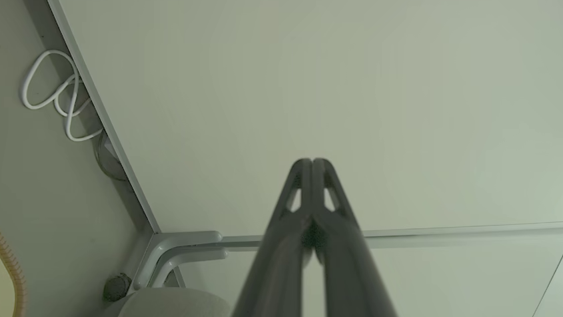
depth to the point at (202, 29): 60.3 centimetres
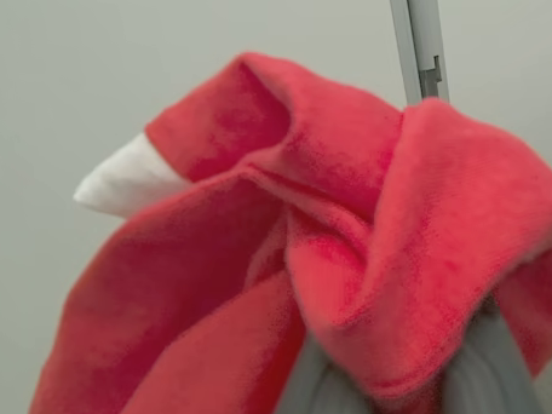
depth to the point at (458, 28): 73.2 centimetres
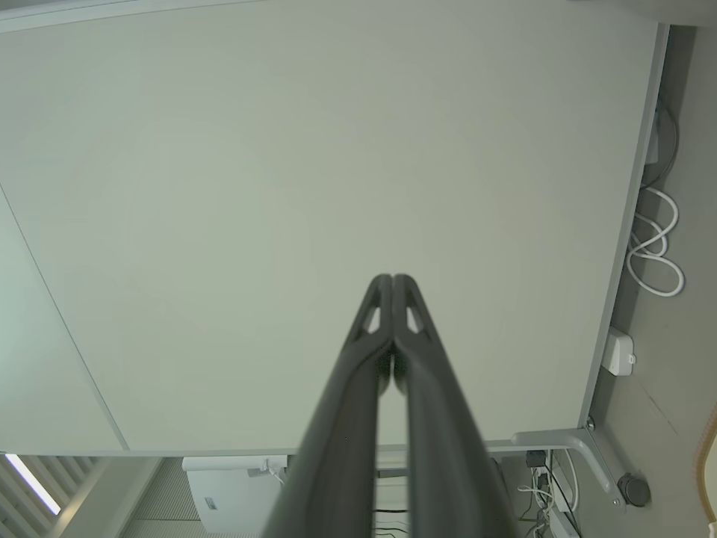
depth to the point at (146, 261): 74.7 centimetres
